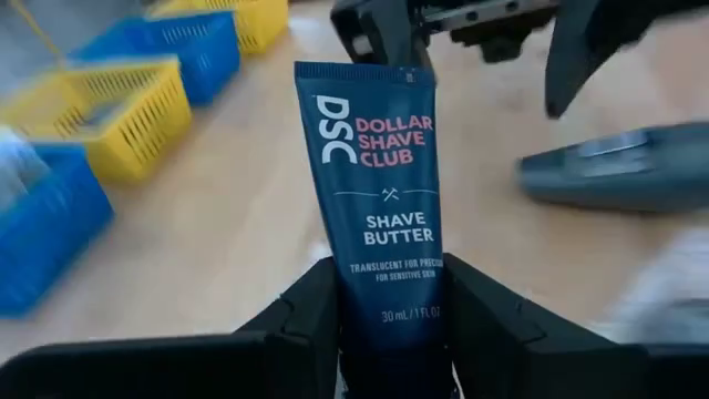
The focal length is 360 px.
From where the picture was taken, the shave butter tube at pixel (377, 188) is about 0.085 metres away.
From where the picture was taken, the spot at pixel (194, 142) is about 0.325 metres away.
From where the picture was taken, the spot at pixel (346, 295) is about 0.086 metres away.
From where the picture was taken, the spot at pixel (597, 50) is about 0.165 metres away.
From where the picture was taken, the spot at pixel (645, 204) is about 0.185 metres away.
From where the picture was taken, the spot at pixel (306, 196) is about 0.250 metres away.
